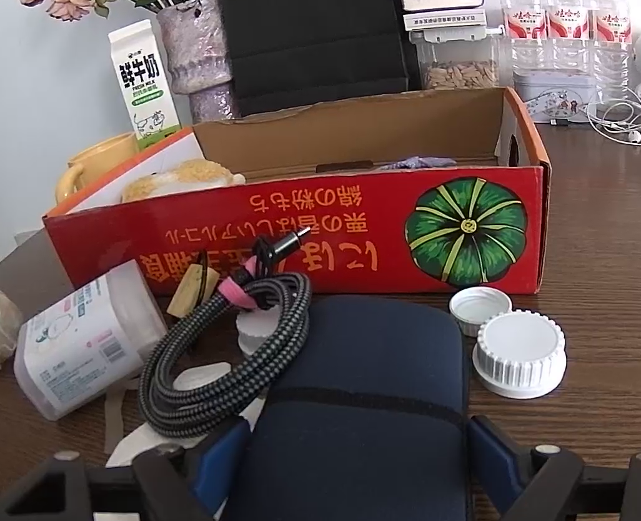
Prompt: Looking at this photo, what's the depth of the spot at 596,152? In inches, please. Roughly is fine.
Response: 16 inches.

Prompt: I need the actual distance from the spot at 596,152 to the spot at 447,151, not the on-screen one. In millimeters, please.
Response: 159 millimeters.

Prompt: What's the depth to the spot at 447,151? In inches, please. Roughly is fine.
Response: 16 inches.

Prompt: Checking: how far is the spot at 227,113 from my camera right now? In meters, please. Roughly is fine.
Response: 0.71 meters.

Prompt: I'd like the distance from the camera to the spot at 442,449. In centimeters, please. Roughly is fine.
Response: 12 centimeters.

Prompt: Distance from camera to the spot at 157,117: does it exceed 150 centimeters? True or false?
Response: False.

